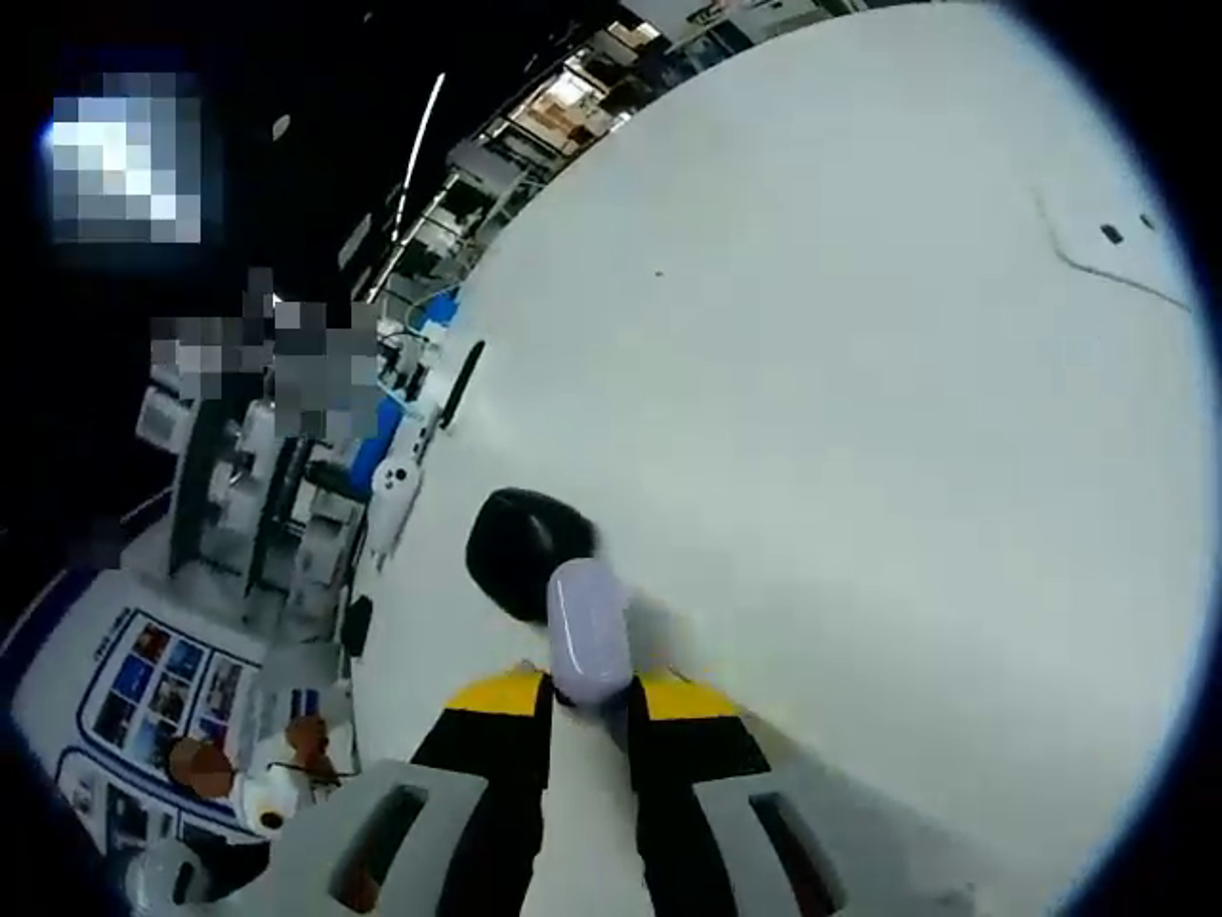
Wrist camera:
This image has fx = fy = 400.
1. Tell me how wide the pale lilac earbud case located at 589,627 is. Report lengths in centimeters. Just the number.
2
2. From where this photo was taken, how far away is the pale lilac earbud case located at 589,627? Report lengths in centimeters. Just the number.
11
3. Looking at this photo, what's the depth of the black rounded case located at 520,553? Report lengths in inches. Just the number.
6
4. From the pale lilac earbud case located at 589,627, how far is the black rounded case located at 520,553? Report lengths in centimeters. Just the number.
6
